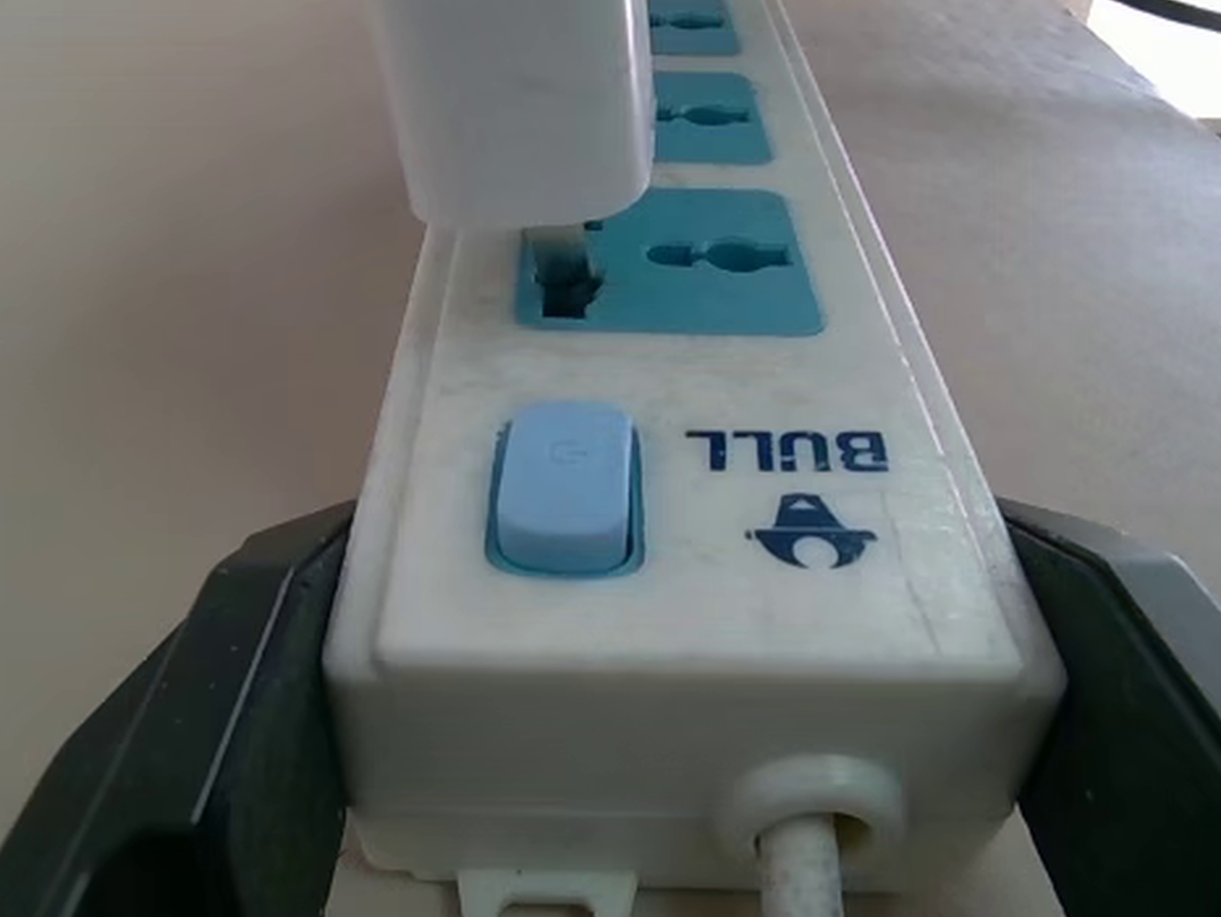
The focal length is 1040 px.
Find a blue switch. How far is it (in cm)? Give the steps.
Location: (562, 514)
Edges: (496, 488), (635, 488)
Span in pixels = 635 − 496 = 139 px
True span ≈ 1.1 cm
Distance = focal length × true span ÷ span in pixels = 1040 × 1.1 ÷ 139 = 8.2 cm
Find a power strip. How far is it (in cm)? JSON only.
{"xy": [685, 593], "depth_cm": 8.1}
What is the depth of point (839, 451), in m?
0.095
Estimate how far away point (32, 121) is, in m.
0.224
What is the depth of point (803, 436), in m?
0.097
